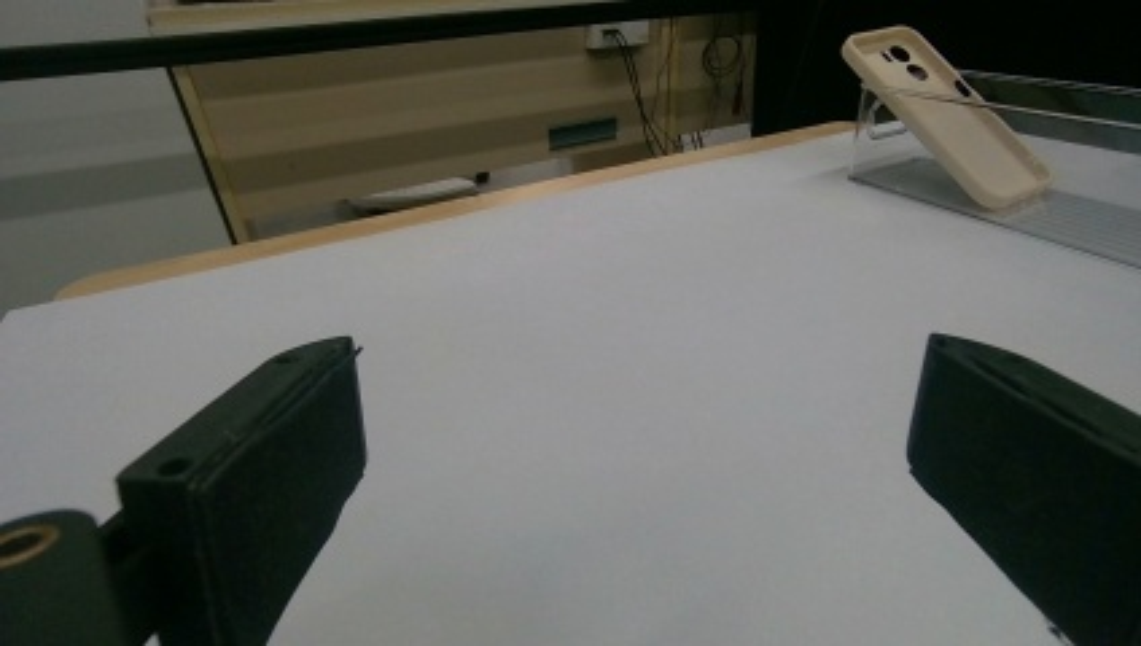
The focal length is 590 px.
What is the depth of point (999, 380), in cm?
7.9
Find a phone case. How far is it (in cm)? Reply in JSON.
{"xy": [892, 60], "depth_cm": 45.9}
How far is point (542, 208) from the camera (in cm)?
44.2
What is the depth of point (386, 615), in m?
0.167
